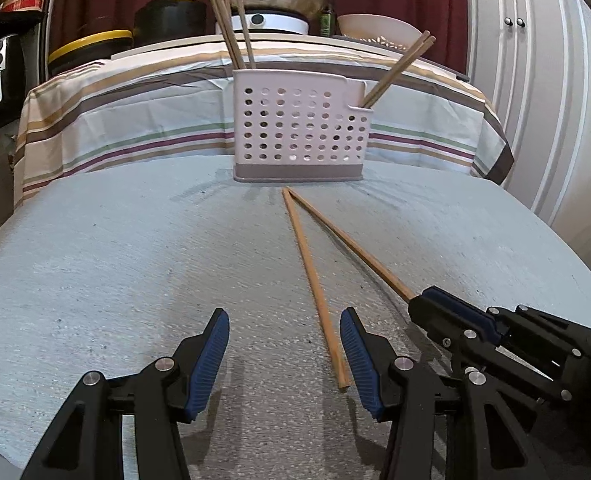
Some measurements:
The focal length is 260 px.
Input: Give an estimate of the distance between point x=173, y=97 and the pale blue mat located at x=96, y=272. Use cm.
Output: 41.3 cm
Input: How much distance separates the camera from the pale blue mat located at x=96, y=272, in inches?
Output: 6.8 in
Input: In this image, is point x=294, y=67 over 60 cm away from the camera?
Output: no
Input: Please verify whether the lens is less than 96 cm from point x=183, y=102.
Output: yes
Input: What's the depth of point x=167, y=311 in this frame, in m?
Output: 0.153 m
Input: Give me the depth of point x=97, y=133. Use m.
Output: 0.421 m
